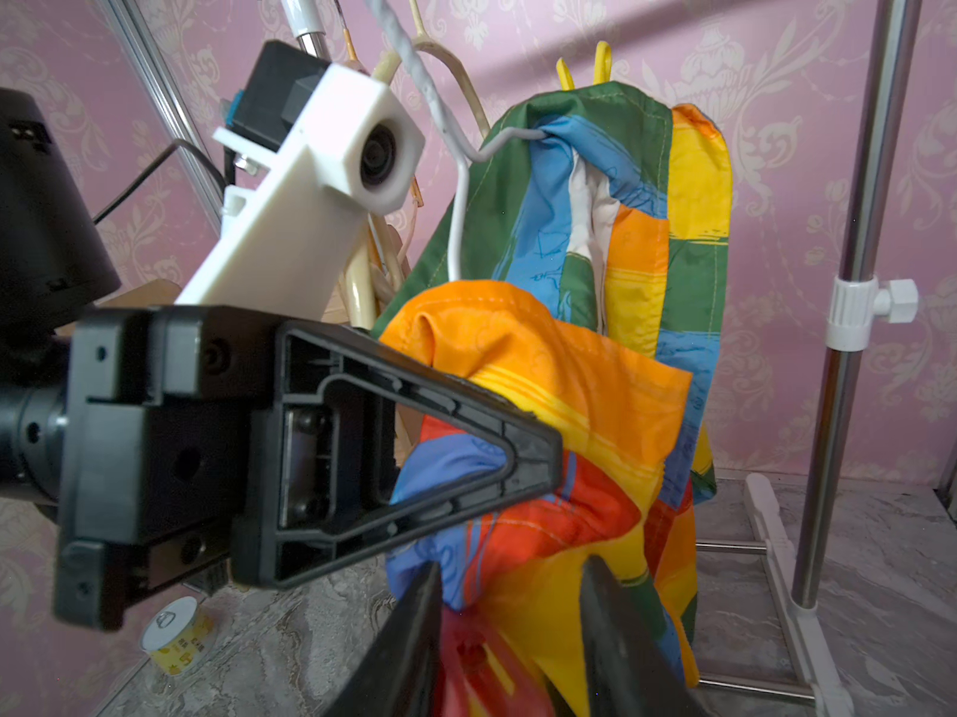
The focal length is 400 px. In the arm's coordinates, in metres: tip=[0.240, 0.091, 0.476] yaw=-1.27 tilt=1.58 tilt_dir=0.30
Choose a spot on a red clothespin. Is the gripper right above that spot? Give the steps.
Red clothespin: pixel (479, 659)
Spot straight below the gripper: (523, 626)
Error right in the picture ≈ -0.011 m
Error up in the picture ≈ -0.007 m
Picture right, in the arm's axes = (cos(yaw), sin(yaw)) = (cos(-1.27), sin(-1.27)) = (0.296, -0.955)
Picture up, in the arm's axes = (-sin(yaw), cos(yaw)) = (0.955, 0.296)
Move = error right × picture right + error up × picture up = -0.011 × (0.296, -0.955) + (-0.007) × (0.955, 0.296) = (-0.010, 0.008) m
Goal = tip + move = (0.240, 0.091) + (-0.010, 0.008) = (0.230, 0.099) m
Length of the move = √((-0.010)² + 0.008²) = 0.013 m
Lined up (within 0.02 m)? 0.013 < 0.02, so yes
